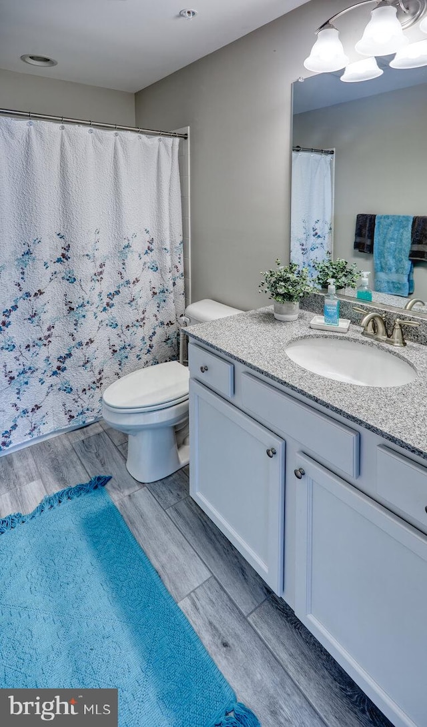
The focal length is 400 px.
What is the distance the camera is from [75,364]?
92.4 inches

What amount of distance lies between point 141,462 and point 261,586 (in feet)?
2.70

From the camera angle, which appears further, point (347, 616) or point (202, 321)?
point (202, 321)

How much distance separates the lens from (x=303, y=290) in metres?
1.58

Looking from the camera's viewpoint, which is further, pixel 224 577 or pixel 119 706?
pixel 224 577

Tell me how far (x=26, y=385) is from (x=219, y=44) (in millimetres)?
2007

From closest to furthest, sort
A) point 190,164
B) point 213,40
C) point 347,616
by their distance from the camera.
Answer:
point 347,616
point 213,40
point 190,164

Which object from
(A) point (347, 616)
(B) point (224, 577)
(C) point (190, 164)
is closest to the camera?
(A) point (347, 616)

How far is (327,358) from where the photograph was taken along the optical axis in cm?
146

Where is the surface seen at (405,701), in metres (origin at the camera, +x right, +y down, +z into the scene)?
(0.46, 0.81, 0.96)

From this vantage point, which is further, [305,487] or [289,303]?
[289,303]

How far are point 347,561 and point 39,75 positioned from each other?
299 cm

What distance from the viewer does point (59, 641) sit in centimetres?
131

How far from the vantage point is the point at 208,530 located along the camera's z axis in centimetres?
173

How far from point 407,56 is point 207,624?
198cm

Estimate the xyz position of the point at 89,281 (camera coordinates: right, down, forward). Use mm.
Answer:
(-703, -465, 2264)

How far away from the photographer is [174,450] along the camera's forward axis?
6.80 feet

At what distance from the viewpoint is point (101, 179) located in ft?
7.14

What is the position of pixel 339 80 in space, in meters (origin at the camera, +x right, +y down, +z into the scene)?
(0.47, -1.05, 1.48)

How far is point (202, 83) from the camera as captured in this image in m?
2.16

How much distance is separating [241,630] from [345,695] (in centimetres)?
35

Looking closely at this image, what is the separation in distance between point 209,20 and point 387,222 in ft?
3.94

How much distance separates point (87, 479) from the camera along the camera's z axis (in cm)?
206
